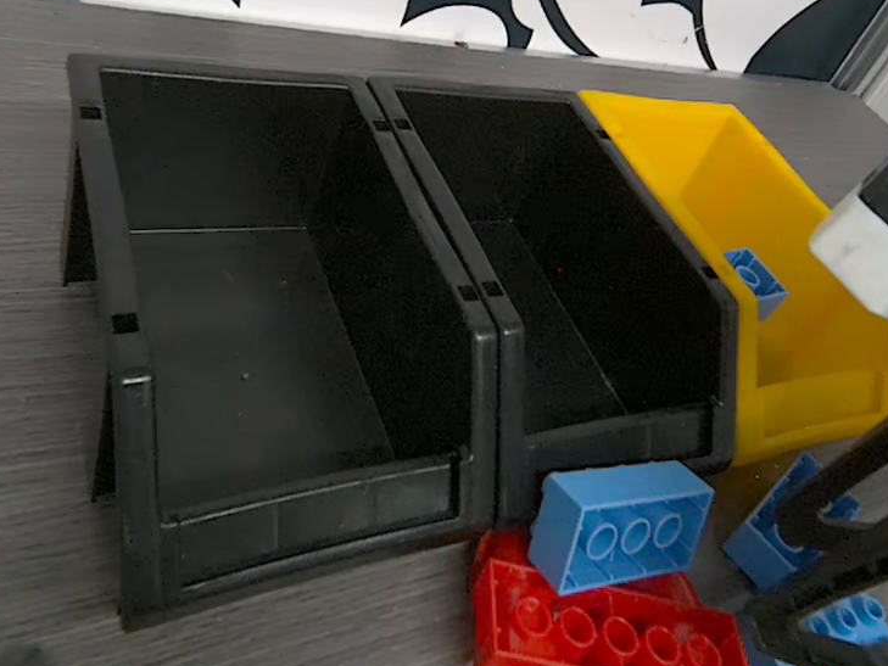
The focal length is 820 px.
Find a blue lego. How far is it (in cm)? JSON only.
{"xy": [621, 519], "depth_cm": 28.7}
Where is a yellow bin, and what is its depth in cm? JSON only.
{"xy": [824, 351], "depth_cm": 41.8}
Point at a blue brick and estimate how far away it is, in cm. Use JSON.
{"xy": [759, 549], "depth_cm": 33.2}
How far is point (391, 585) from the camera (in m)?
0.293
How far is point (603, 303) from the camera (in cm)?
38.8
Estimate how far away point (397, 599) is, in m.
0.289
